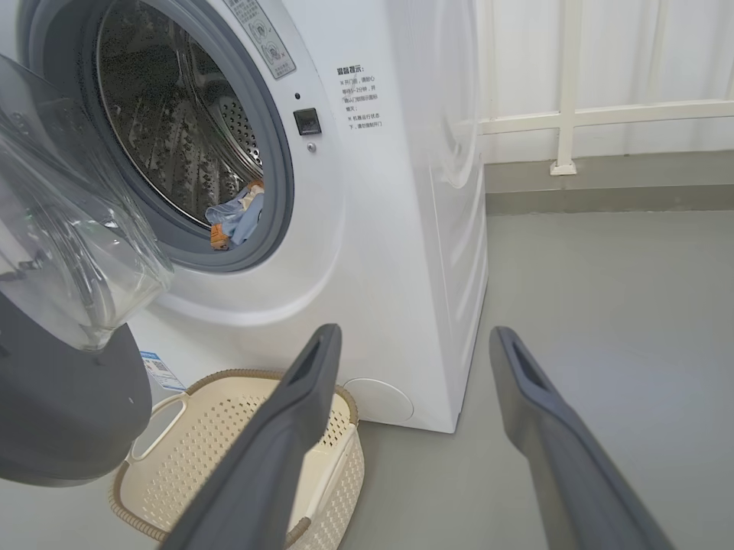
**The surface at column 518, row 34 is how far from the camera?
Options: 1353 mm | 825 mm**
825 mm

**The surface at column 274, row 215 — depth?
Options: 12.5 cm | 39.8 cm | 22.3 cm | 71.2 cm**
39.8 cm

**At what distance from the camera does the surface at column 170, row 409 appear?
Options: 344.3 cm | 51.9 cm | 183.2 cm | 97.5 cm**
51.9 cm

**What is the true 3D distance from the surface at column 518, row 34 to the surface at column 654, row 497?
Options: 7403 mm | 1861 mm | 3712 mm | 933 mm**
933 mm

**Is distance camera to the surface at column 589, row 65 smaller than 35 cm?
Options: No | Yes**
No

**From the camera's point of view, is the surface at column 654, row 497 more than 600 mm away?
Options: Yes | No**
No

